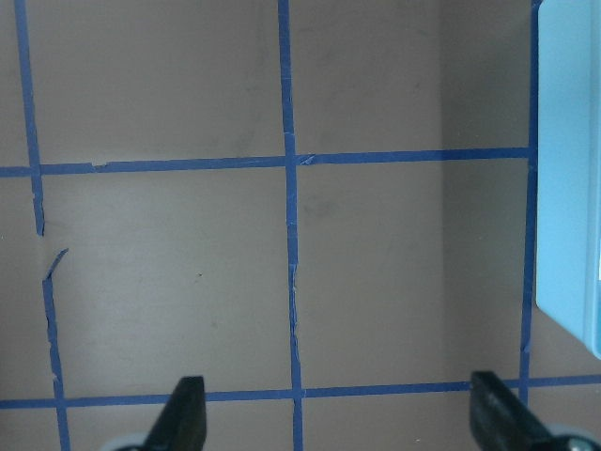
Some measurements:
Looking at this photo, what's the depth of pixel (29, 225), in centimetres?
The depth is 42.7 cm.

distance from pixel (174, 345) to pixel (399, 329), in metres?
Around 0.233 m, point to point.

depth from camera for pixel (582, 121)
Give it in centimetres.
The camera is 35.1 cm from pixel (582, 121).

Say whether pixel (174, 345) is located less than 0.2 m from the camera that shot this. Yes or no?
no

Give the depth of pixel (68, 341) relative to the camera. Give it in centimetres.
Roughly 44.4 cm from the viewpoint.

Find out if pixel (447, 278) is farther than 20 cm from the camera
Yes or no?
yes

